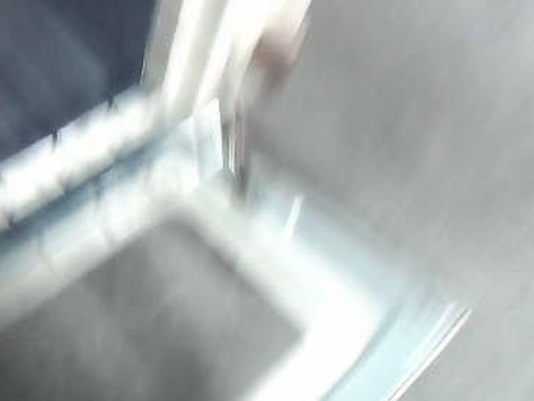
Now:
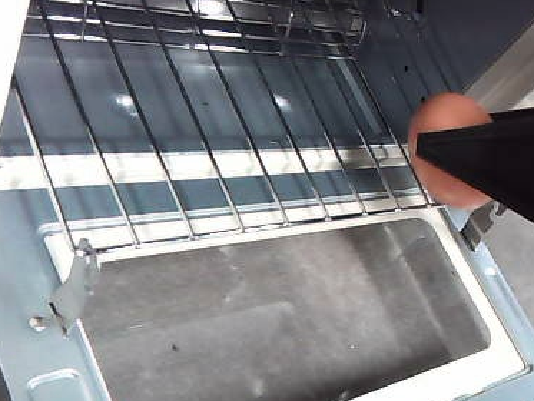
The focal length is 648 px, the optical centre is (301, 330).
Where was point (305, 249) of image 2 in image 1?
[38, 320]
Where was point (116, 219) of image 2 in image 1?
out of view
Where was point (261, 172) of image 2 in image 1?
out of view
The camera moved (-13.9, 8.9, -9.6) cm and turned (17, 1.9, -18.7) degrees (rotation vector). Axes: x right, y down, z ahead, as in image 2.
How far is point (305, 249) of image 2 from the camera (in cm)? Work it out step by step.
Same point in image 1: (38, 320)
Lens distortion: small
With the camera's turn undone = (38, 320) rotated by (-17, -1.9, 18.7) degrees = (-7, 422)
Shift in x = -7 − 305 = -312 px
Pixels from centre = -7 − 301 = -308 px
Depth = (focal length × move right − pixels from centre × move ahead) ÷ shift = (648 × (-13.9) − (-308) × (-9.6)) ÷ (-312) = (-9007.2 − 2956.8) ÷ (-312) = -11964 ÷ (-312) = 38.3 cm
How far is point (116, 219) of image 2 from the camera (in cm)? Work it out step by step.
Same point in image 1: out of view, so can't triangulate
Depth by eye ≈ 28.0 cm
